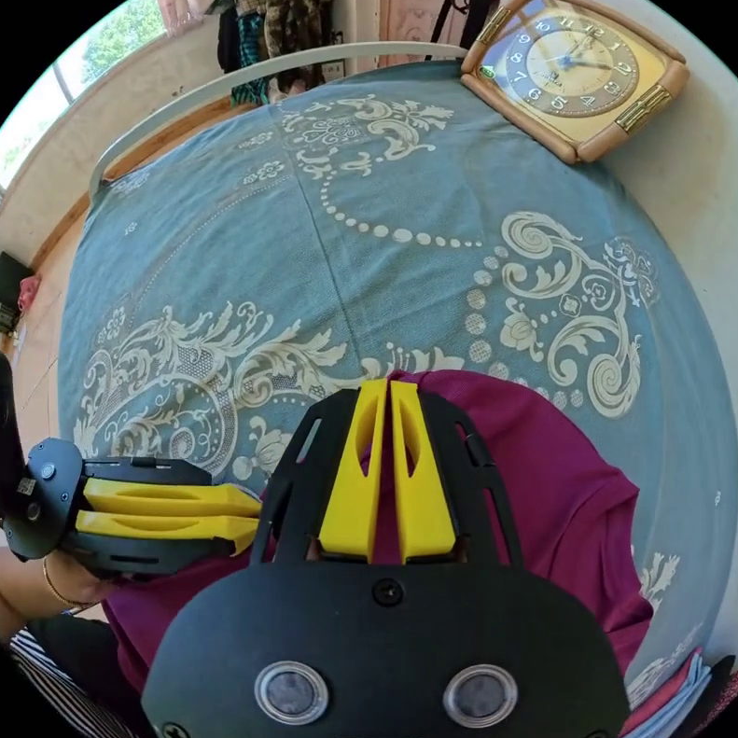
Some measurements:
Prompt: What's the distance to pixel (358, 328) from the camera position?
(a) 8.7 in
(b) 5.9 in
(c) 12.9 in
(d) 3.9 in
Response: a

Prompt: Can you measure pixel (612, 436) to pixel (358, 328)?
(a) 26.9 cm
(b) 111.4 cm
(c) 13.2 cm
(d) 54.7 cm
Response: a

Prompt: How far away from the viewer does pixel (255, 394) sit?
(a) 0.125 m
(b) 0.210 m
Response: b

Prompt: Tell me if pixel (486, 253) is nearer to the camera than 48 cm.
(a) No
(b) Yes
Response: b

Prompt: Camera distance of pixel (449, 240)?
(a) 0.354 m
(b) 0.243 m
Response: b

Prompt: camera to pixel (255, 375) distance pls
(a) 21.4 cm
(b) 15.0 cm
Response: a

